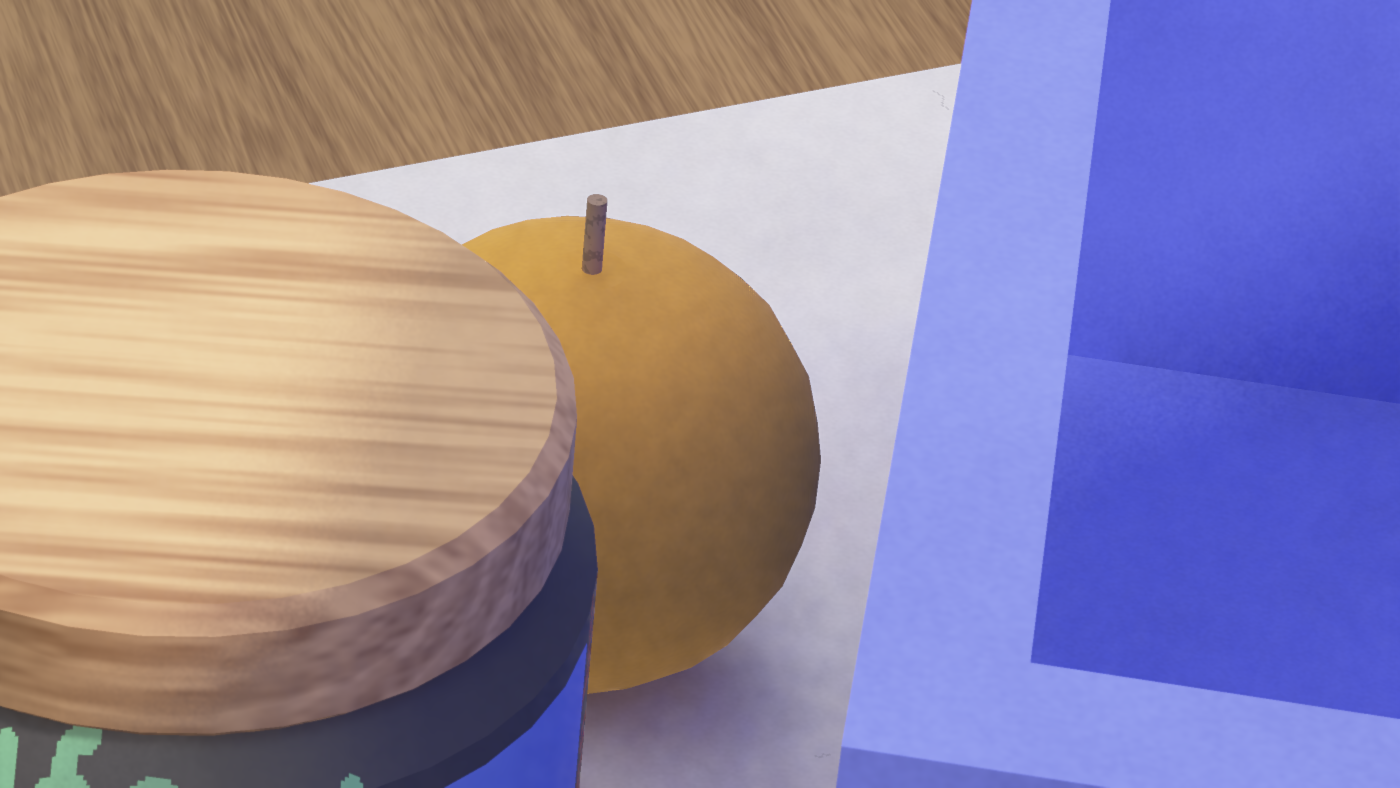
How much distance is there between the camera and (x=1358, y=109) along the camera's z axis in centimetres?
56.2

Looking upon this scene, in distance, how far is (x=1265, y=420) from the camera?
0.583m

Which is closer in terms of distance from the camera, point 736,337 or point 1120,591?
point 736,337

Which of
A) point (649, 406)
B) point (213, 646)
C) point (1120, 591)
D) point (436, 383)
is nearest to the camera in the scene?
point (213, 646)

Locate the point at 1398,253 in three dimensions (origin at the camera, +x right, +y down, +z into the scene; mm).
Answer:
(97, -20, 574)

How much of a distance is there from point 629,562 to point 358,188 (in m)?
0.140

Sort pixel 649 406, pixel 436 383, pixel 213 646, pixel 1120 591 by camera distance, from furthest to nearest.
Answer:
pixel 1120 591 → pixel 649 406 → pixel 436 383 → pixel 213 646

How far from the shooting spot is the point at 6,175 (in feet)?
7.540

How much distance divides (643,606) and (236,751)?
136mm

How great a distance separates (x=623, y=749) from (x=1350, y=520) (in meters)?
0.112

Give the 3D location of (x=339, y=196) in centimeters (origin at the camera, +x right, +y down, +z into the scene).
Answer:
(-3.6, -2.0, 41.1)

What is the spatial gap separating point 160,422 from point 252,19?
209.9 centimetres

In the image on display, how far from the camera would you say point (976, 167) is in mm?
318

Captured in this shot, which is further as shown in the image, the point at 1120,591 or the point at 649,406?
the point at 1120,591

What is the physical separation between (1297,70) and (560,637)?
0.680ft

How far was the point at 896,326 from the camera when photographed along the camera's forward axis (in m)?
0.599

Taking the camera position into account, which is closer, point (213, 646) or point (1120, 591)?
point (213, 646)

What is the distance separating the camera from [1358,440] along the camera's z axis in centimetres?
58.1

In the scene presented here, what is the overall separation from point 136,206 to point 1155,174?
8.05 inches

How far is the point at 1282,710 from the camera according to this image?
26.8 cm

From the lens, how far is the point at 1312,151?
567 millimetres

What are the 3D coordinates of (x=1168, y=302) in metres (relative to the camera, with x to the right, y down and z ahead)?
(0.066, -0.013, 0.584)

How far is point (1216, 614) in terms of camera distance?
1.792ft
